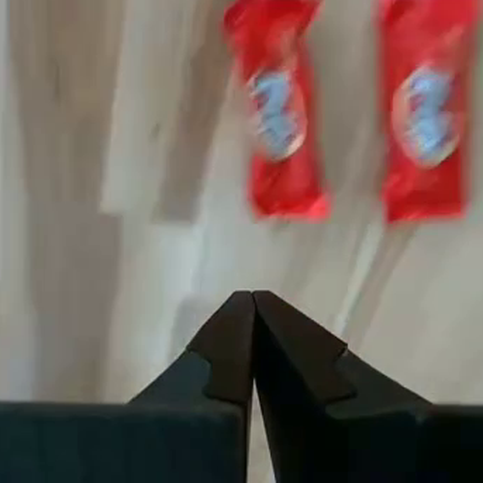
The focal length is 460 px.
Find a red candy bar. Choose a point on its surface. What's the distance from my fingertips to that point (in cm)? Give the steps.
Where the fingertips would meet: at (258, 313), depth: about 11.0 cm
Red candy bar: at (427, 17), depth: about 16.5 cm
Forward = object depth - fingertip depth = 16.5 - 11.0 = 5.5 cm
Right of the fingertips: about 6.7 cm
Down from the fingertips: about -9.8 cm
Distance = sqrt(forward^2 + right^2 + down^2) = sqrt(5.5^2 + 6.7^2 + (-9.8)^2) = 13.1 cm
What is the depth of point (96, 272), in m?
0.214
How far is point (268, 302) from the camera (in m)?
0.098
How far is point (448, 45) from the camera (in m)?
0.164
